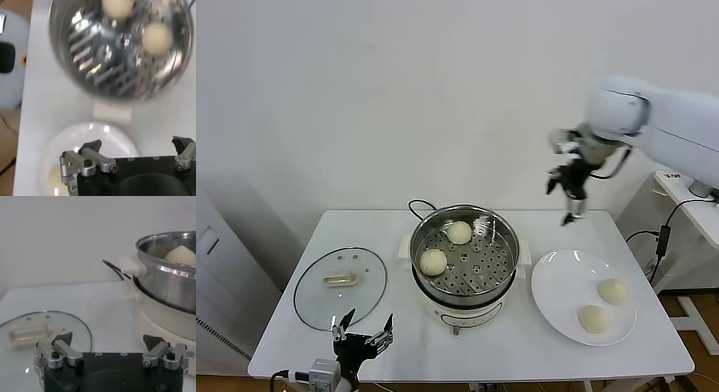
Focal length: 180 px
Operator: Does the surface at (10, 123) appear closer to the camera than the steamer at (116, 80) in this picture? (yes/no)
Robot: No
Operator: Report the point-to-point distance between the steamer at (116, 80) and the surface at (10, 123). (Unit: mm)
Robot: 1061mm
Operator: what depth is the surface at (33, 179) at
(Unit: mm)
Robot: 550mm
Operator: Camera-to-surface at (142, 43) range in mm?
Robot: 404mm
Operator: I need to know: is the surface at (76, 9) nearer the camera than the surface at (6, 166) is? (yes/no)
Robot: Yes
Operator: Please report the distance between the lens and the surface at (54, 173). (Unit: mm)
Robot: 550mm
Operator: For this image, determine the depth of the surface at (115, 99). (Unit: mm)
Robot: 404mm
